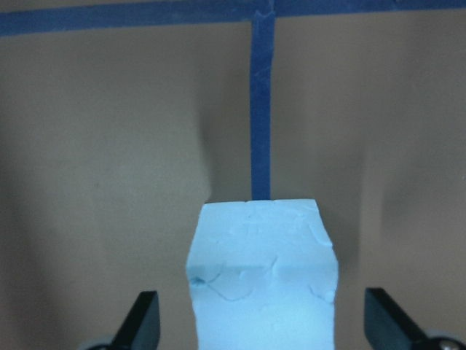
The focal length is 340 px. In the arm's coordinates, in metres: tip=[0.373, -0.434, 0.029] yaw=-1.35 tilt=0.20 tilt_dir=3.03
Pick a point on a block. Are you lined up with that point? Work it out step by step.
Block: pixel (261, 270)
Going straight down, the gripper lands at: (259, 297)
Gap right in the image ≈ 0.001 m
Gap up in the image ≈ 0.031 m
Image right, in the arm's axes = (cos(yaw), sin(yaw)) = (cos(-1.35), sin(-1.35)) = (0.219, -0.976)
Image up, in the arm's axes = (-sin(yaw), cos(yaw)) = (0.976, 0.219)
Move = gap right × image right + gap up × image up = 0.001 × (0.219, -0.976) + 0.031 × (0.976, 0.219) = (0.030, 0.006) m
New position = tip + move = (0.373, -0.434) + (0.030, 0.006) = (0.403, -0.428) m
Distance to move = √(0.030² + 0.006²) = 0.031 m
Lined up (within 0.02 m)? 0.031 ≥ 0.02, so no
